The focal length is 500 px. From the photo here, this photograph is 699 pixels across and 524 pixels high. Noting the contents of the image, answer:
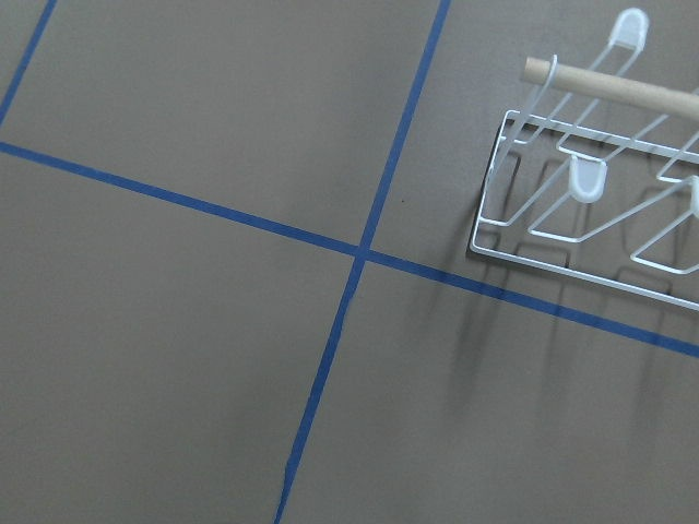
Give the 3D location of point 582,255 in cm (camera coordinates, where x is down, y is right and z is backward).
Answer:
(-0.4, 19.8, -43.2)

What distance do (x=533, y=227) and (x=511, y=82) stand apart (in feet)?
0.498

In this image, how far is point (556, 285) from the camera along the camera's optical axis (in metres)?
0.430

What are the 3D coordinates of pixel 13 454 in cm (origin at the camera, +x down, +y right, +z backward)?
(17.0, -29.4, -43.8)

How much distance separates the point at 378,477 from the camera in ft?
1.347

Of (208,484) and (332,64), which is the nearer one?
(208,484)

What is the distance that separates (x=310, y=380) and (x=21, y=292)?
0.932ft

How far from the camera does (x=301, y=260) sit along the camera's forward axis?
0.453 meters

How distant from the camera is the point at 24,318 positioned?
463 mm

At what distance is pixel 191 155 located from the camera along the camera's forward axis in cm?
48.3

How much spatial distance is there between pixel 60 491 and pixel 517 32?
22.99 inches

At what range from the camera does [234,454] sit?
42.3cm

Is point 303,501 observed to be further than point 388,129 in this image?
No

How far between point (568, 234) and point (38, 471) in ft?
1.643

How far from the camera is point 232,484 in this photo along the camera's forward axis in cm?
41.9

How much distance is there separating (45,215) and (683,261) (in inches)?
22.70

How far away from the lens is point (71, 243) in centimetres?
47.4

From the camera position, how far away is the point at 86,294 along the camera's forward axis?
46.3cm

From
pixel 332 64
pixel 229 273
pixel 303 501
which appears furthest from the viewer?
pixel 332 64

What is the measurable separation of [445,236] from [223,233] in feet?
0.661

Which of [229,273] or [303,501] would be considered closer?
[303,501]

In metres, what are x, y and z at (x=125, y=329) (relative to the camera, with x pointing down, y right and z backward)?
(0.062, -0.203, -0.453)

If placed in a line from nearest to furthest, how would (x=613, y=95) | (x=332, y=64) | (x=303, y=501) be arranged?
1. (x=613, y=95)
2. (x=303, y=501)
3. (x=332, y=64)
